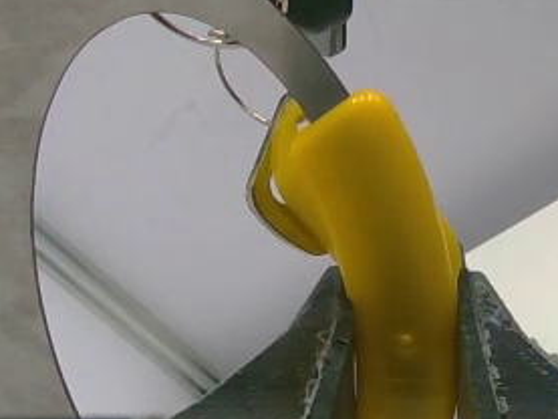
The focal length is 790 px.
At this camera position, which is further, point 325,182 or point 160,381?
point 160,381

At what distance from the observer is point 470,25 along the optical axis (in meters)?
0.729

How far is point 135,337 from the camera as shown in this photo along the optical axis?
3.308ft

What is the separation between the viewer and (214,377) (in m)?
1.052

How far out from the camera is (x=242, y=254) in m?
0.932

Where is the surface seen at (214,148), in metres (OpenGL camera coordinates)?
(-0.065, 0.065, -0.858)

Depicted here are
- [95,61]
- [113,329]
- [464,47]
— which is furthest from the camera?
[113,329]

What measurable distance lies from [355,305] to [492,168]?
2.366ft

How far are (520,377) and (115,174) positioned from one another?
0.841m

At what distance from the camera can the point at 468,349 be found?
4.06 inches

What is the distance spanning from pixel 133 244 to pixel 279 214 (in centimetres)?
84.5

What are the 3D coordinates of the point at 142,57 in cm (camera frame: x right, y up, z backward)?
(-13.3, 15.1, -81.6)

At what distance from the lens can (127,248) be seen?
3.154 ft

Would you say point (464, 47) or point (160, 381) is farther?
point (160, 381)

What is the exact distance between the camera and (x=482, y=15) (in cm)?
72.2

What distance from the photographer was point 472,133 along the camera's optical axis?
79.1cm

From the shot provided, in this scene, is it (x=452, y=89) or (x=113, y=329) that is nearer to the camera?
(x=452, y=89)

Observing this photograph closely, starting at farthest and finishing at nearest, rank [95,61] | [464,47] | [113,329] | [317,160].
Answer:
1. [113,329]
2. [95,61]
3. [464,47]
4. [317,160]

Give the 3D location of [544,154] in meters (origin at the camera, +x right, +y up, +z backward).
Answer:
(0.275, 0.057, -0.788)

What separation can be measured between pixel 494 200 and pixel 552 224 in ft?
0.352

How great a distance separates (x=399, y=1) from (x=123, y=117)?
1.039 ft

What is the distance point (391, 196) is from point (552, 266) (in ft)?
2.013

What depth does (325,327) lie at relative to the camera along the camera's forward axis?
112 millimetres
